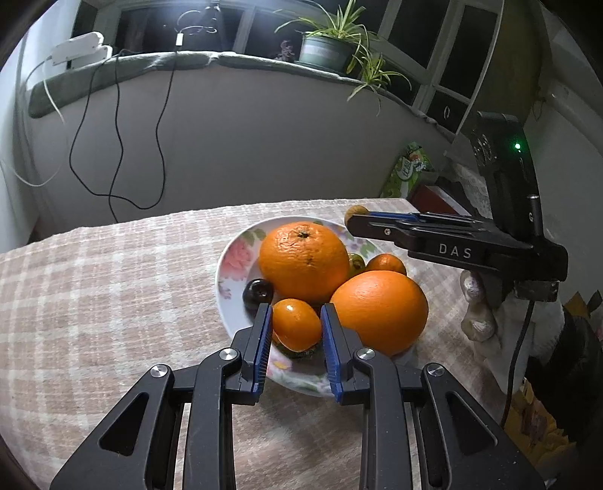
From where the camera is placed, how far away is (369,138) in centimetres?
66.8

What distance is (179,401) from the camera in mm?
64

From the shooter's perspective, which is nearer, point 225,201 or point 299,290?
point 299,290

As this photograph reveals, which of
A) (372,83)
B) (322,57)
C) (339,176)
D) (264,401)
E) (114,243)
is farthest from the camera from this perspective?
(339,176)

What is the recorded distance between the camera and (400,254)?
11.99 inches

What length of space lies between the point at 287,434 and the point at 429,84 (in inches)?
91.91

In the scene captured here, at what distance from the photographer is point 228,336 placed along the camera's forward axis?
0.168 m

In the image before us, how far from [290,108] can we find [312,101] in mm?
63

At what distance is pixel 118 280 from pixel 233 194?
0.461m

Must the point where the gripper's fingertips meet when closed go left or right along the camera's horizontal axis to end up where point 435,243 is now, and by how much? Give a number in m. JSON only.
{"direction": "right", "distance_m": 0.079}

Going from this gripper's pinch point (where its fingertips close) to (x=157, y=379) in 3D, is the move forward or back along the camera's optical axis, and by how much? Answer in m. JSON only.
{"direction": "back", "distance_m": 0.070}

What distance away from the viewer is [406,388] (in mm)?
64

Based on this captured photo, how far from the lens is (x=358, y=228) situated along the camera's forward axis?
7.34 inches

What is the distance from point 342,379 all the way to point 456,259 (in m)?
0.093

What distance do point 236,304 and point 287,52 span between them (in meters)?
1.260

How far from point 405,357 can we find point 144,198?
57.6cm

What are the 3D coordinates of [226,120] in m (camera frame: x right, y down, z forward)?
(-0.154, -0.288, 0.437)

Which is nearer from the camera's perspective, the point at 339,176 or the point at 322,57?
the point at 322,57

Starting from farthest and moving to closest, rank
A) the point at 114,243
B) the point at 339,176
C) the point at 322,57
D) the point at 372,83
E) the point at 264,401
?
1. the point at 339,176
2. the point at 322,57
3. the point at 372,83
4. the point at 114,243
5. the point at 264,401

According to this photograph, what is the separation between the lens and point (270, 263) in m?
0.171

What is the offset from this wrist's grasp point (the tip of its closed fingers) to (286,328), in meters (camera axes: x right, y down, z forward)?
(-0.006, 0.012, 0.004)

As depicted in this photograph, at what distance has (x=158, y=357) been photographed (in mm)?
137

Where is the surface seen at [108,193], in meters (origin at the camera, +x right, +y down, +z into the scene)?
(-0.420, -0.129, 0.381)

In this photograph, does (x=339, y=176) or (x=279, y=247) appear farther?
(x=339, y=176)

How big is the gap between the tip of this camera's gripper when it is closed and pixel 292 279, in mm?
37

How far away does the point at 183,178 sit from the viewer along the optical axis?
0.485 meters

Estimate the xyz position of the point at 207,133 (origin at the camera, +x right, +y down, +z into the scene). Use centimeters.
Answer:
(-19.7, -25.9, 43.8)
